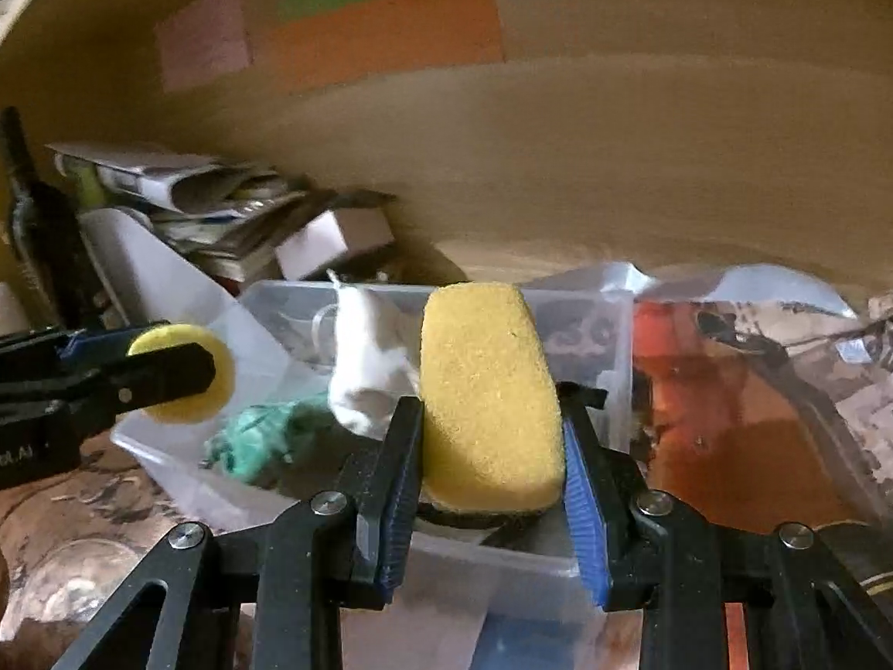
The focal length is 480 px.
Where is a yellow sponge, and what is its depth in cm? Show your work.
Position in the image: (492, 435)
Edge pixels: (423, 399), (555, 396)
Apparent span = √((555 − 423)² + (399 − 396)²) = 132 px
Actual span ≈ 3.3 cm
Distance = focal length × actual span ÷ apparent span = 480 × 3.3 ÷ 132 = 12.0 cm
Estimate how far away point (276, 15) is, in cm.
33.0
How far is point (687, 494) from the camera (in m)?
0.222
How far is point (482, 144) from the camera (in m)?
0.344
